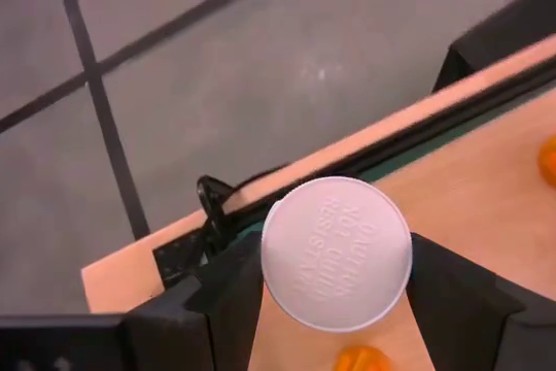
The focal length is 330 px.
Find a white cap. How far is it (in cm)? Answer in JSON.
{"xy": [338, 253], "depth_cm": 9.4}
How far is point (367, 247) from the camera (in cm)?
9.4
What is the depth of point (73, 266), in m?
1.392
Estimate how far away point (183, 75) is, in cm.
142.4
